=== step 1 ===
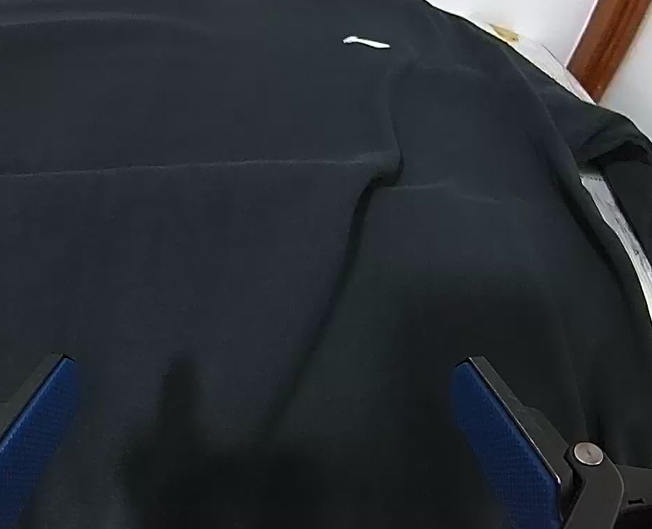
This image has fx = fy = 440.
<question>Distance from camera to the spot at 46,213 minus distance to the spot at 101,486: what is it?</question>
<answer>approximately 5.5 centimeters</answer>
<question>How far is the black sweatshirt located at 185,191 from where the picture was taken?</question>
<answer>approximately 19.9 centimeters</answer>
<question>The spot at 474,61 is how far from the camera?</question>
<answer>approximately 37.8 centimeters</answer>
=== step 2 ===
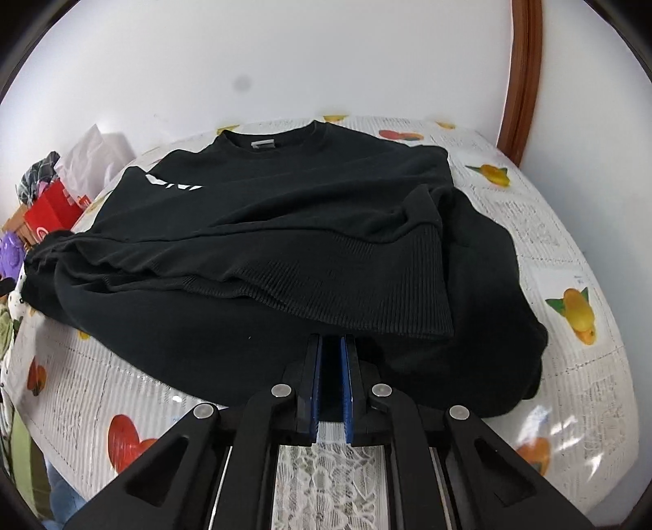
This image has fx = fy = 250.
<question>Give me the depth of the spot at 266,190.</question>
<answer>approximately 24.3 centimeters</answer>
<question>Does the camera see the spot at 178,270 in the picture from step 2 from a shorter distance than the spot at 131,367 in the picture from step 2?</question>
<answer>no</answer>
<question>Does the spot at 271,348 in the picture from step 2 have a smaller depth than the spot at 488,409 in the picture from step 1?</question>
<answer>no</answer>
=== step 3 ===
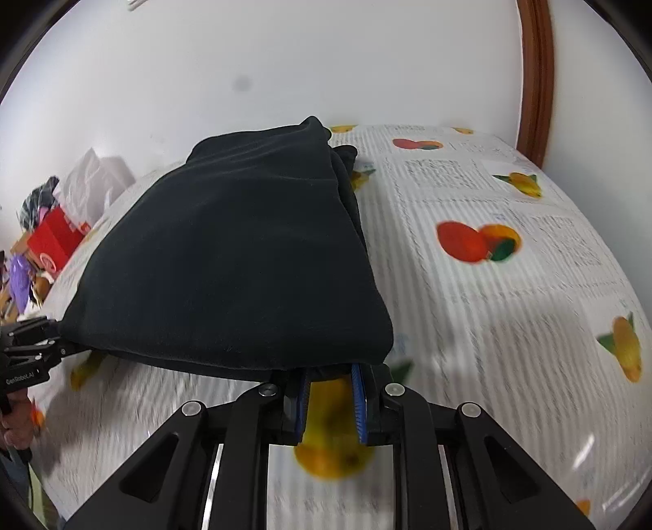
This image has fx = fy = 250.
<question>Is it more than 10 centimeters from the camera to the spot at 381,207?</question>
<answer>yes</answer>
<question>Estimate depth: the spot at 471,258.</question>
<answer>approximately 17.7 centimeters</answer>
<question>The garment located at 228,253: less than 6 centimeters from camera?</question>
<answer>no</answer>
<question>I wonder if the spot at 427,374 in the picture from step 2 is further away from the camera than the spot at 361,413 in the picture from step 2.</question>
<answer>yes</answer>
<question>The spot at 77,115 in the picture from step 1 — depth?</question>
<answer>approximately 23.2 centimeters</answer>
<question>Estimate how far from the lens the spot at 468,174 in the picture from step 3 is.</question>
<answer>approximately 27.2 centimeters</answer>
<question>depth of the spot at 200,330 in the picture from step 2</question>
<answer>approximately 13.9 centimeters</answer>
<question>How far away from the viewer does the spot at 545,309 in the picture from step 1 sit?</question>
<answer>approximately 21.6 centimeters</answer>
